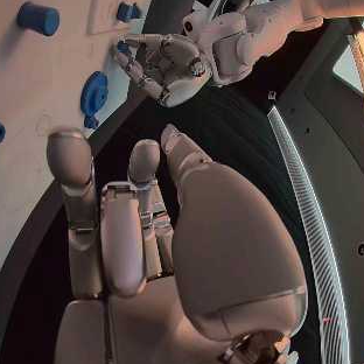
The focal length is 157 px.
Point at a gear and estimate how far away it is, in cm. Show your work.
Pixel: (93, 93)
Opposite edges: (87, 116), (101, 73)
Size in pixels = √((101 - 87)² + (116 - 73)²) = 45 px
Real size ≈ 5.9 cm
Distance = focal length × real size / size in pixels = 157 × 5.9 / 45 = 20.6 cm
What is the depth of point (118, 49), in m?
0.208
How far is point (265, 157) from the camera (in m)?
1.797
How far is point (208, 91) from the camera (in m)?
1.782
